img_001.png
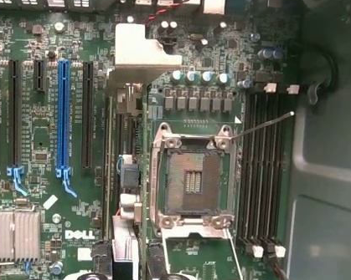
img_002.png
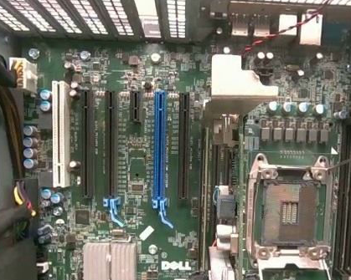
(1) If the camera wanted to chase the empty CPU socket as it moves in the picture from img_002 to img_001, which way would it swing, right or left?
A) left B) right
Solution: A
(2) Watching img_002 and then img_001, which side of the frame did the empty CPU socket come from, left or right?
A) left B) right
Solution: B
